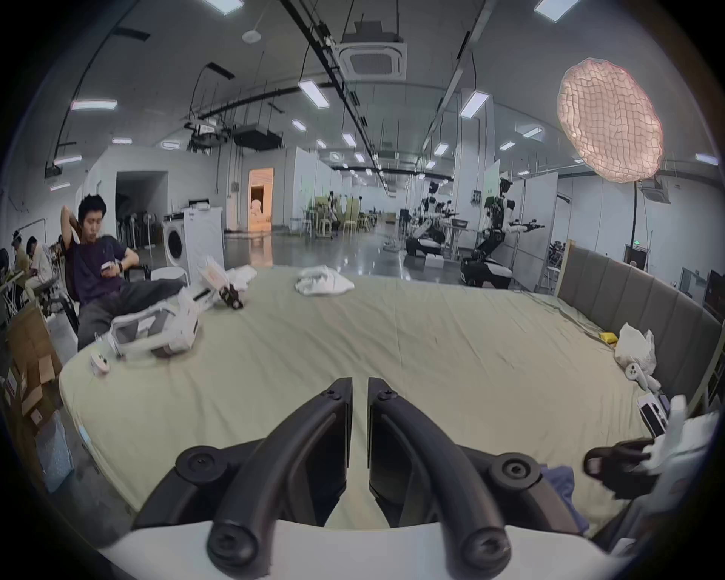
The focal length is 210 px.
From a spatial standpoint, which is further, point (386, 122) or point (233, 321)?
point (386, 122)

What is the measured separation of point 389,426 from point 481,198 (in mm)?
6227

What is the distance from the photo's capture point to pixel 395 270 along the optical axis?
317.1 centimetres

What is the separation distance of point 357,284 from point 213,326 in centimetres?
61.1

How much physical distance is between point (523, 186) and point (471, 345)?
3626mm

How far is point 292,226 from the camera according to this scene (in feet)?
20.279

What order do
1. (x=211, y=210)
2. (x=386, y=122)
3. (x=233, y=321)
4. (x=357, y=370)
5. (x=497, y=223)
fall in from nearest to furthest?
1. (x=357, y=370)
2. (x=233, y=321)
3. (x=211, y=210)
4. (x=497, y=223)
5. (x=386, y=122)

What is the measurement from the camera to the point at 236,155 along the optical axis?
5.423m

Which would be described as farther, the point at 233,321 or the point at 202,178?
the point at 202,178

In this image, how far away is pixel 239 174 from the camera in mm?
5809

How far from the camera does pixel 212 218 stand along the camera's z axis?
197.0 cm

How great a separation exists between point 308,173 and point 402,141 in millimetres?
3478

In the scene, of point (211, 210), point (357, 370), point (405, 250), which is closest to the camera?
point (357, 370)

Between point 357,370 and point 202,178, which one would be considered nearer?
point 357,370

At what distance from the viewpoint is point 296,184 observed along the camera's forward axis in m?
6.049

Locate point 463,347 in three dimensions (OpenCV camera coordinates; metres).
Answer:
(0.270, 0.153, 0.520)

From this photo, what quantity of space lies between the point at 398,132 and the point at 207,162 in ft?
21.353

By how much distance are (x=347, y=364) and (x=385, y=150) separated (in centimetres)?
793.4

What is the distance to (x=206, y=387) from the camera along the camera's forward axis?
312mm

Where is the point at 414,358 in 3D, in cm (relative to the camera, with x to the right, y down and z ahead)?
(11.9, 15.8, 47.5)

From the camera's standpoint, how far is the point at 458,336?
1.888 ft

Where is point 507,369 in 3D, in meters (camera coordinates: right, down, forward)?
(0.359, 0.196, 0.432)

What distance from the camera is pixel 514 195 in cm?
292.1
